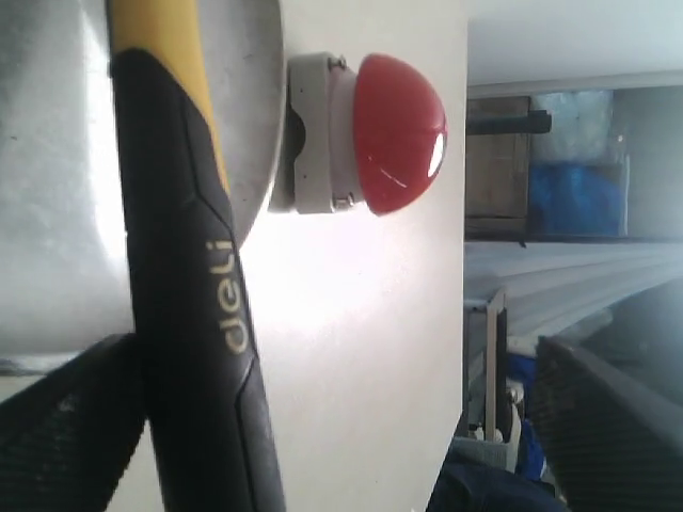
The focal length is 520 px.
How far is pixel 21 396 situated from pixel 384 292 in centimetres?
39.1

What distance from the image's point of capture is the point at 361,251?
0.40 metres

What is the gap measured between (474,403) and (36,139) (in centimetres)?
176.0

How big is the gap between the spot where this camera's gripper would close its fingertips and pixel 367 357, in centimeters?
31.3

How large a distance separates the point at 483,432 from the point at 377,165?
1533 millimetres

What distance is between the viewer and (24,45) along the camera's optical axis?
0.14m

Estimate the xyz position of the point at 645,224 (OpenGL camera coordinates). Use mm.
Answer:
(1998, 50, -3472)

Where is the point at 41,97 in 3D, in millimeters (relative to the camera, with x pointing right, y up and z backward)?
(-79, 36, -141)

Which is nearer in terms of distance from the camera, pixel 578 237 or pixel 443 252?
pixel 443 252

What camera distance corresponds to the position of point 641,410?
85mm

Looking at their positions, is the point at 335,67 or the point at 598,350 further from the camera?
the point at 598,350

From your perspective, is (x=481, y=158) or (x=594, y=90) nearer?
(x=594, y=90)

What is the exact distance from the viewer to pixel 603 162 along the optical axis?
354.0 cm

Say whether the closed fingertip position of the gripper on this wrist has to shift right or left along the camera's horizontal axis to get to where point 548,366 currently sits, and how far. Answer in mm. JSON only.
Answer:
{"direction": "right", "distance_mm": 42}

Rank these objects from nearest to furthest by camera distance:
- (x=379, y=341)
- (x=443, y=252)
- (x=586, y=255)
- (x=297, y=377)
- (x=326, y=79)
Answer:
(x=326, y=79), (x=297, y=377), (x=379, y=341), (x=443, y=252), (x=586, y=255)

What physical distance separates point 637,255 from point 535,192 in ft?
5.77

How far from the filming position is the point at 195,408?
8.8 cm

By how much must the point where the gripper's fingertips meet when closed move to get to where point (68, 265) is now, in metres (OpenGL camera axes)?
(-0.077, 0.023, -0.028)

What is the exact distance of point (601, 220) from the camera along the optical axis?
3551 mm

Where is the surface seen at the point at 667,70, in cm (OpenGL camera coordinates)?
(78.0, 38.4, -126.3)

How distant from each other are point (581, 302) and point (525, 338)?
0.26m

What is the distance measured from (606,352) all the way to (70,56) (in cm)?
414.3

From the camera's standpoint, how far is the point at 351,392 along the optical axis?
387 mm

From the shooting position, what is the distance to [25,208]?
13.7 cm

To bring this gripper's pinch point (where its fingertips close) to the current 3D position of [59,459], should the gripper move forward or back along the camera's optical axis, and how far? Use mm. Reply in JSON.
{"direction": "back", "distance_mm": 35}

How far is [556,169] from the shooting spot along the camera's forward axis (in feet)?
11.94

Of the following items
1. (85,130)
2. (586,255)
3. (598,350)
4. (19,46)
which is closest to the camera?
(19,46)
